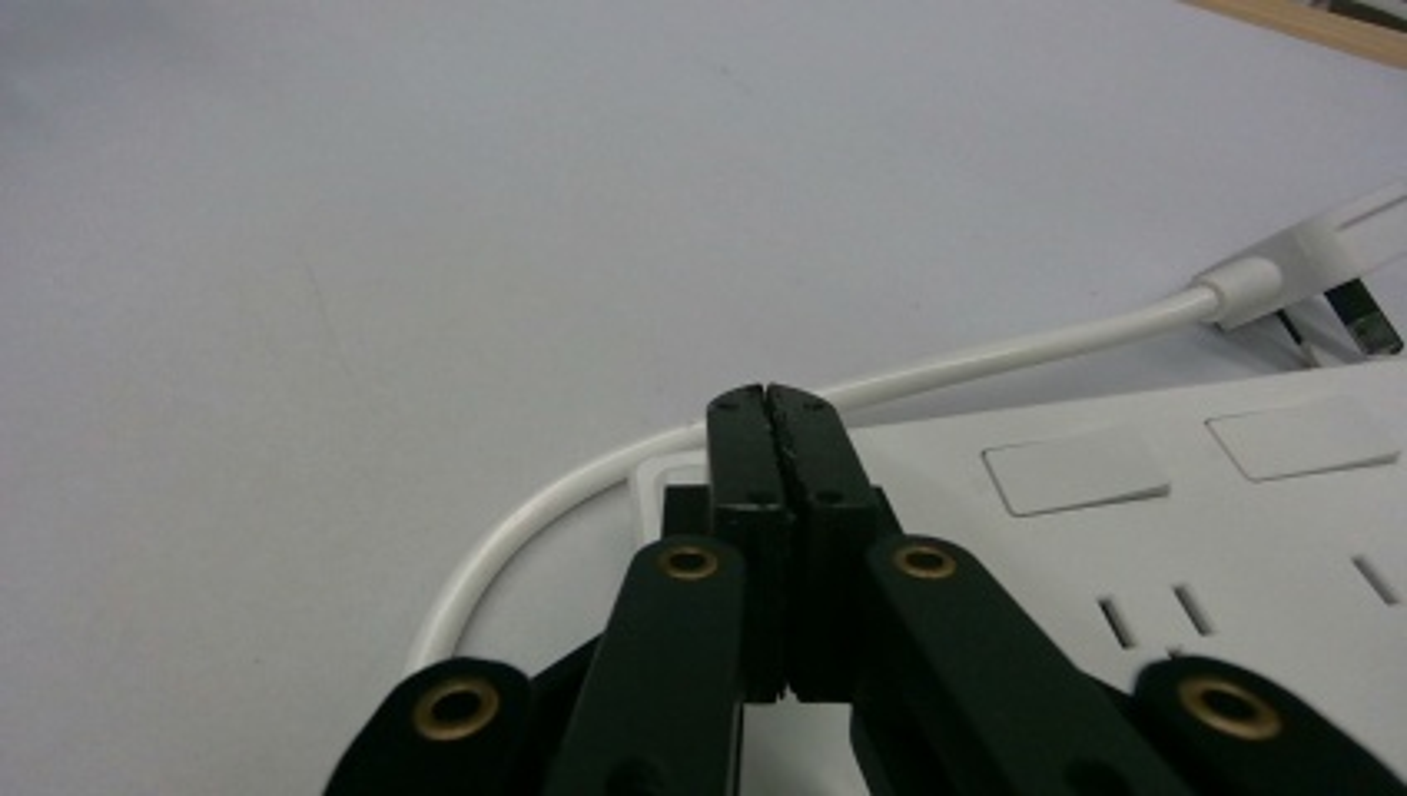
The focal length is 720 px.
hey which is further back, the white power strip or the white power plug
the white power plug
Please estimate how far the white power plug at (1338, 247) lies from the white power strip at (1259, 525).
7.5 centimeters
